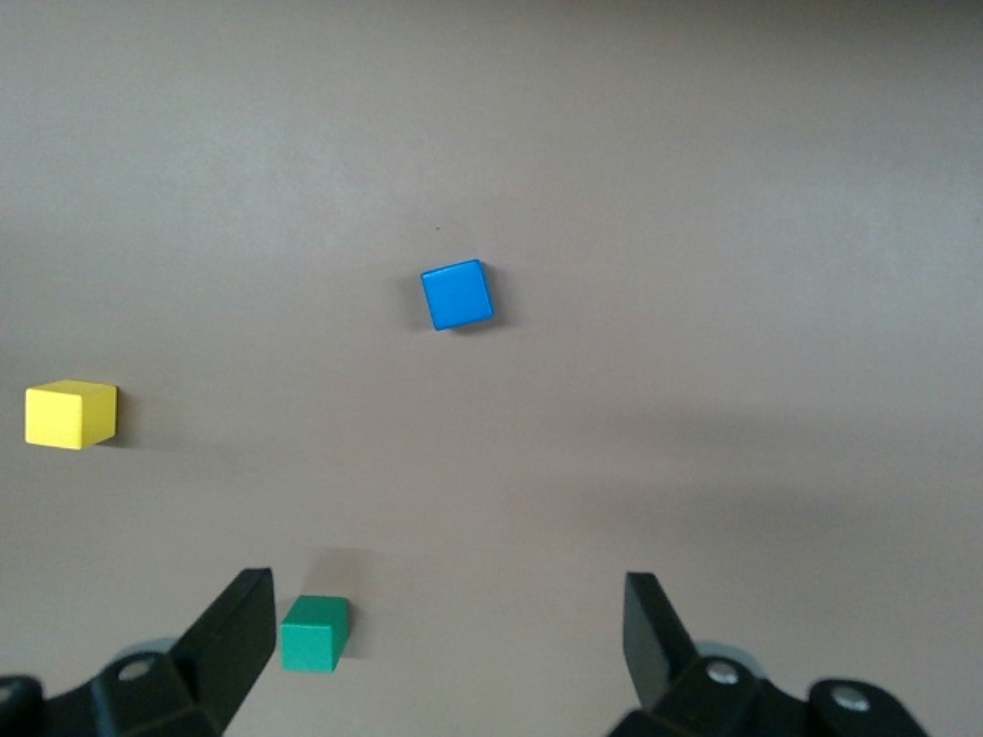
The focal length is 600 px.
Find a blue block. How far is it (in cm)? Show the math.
Pixel: (456, 294)
Edge pixels: (427, 303), (490, 287)
Apparent span = √((490 − 427)² + (303 − 287)²) = 65 px
Physical span ≈ 5.3 cm
Distance from the camera = focal length × physical span / apparent span = 600 × 5.3 / 65 = 48.9 cm
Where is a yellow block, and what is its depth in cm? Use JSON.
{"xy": [72, 415], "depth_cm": 51.0}
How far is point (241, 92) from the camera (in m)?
0.514
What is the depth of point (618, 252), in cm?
52.9
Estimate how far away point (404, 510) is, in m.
0.574
